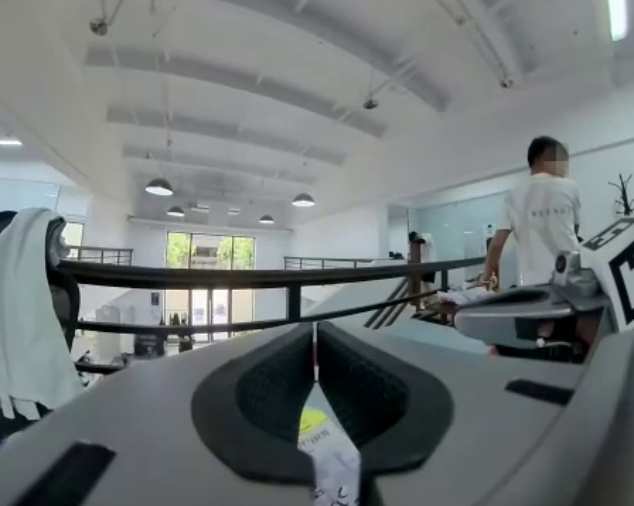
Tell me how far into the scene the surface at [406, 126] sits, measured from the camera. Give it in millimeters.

3841 millimeters.

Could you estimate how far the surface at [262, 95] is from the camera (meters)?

2.864 meters.

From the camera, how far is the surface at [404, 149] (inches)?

158.0 inches.

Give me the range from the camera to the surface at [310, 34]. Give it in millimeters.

1675 millimeters.

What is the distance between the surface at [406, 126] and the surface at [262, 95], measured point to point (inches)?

118.5 inches.

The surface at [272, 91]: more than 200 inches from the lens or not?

No.

